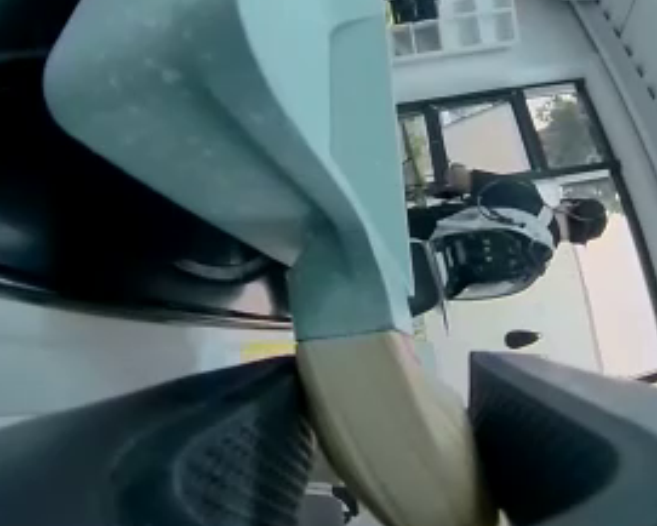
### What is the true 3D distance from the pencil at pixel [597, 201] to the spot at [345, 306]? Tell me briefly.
I don't see any pencil in this image.

